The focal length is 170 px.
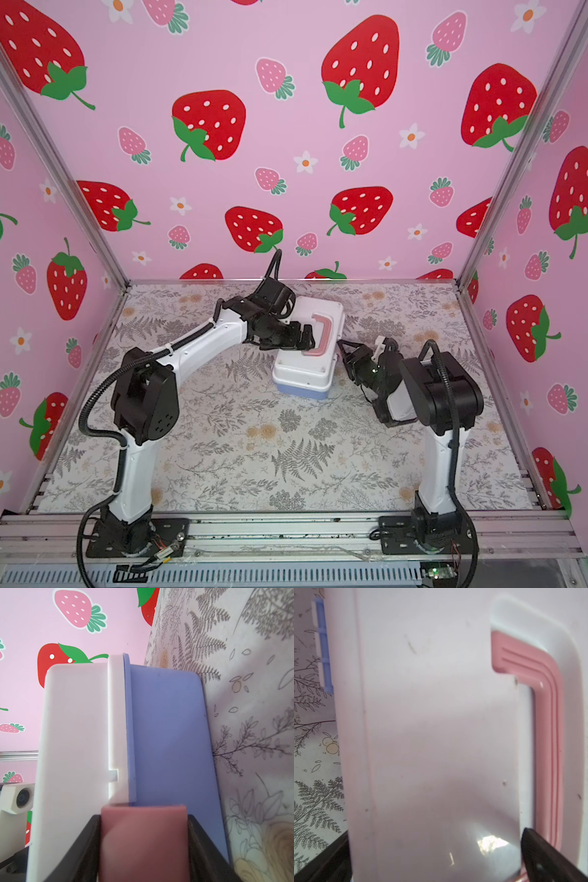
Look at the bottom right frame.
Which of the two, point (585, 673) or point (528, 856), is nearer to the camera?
point (528, 856)

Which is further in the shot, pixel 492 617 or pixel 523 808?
pixel 523 808

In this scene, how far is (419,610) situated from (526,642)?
0.060m

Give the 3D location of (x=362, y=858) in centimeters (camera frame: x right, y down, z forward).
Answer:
(-3.2, 4.8, 6.7)

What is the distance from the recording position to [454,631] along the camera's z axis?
69 millimetres

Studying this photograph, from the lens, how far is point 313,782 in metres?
0.157

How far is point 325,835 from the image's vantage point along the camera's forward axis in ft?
0.529

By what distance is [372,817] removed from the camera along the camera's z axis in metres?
0.067

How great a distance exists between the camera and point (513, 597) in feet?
0.262

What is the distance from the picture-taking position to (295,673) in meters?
0.151

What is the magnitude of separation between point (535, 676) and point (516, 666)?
16 millimetres

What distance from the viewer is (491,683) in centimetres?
7.7

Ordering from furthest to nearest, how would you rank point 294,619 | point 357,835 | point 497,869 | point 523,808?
point 294,619 → point 523,808 → point 497,869 → point 357,835

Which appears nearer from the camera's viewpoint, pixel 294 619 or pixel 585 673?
pixel 585 673

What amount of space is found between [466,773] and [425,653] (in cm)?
5.2

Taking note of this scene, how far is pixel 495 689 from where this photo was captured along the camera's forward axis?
0.257ft

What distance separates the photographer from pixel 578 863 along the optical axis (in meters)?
0.111

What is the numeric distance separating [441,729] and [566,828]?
121mm

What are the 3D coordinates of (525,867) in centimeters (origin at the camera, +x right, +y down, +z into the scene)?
(4.6, 6.7, 8.7)

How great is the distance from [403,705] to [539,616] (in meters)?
0.084

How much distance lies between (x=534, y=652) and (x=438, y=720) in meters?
0.066

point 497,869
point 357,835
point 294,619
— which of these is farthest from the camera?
point 294,619

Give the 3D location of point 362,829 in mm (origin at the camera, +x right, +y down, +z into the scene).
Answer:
(-32, 36, 66)
